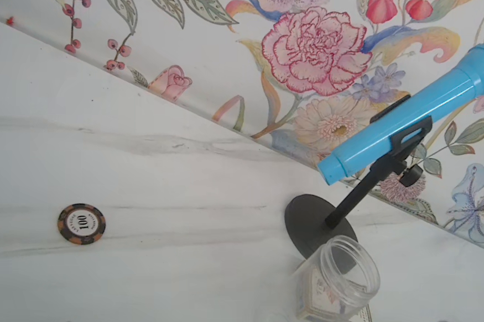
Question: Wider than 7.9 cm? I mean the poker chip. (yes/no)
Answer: No

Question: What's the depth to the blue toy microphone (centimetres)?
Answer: The estimated depth of the blue toy microphone from the camera is 36.9 cm.

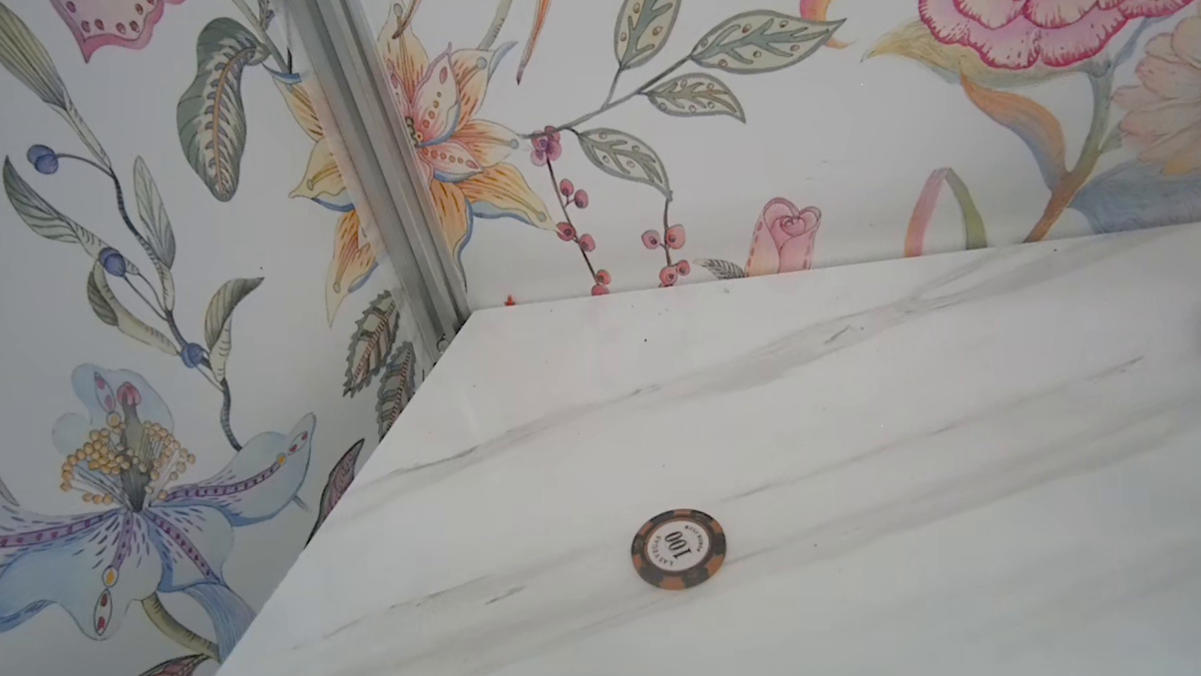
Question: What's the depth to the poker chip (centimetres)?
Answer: The estimated depth of the poker chip from the camera is 28.5 cm.

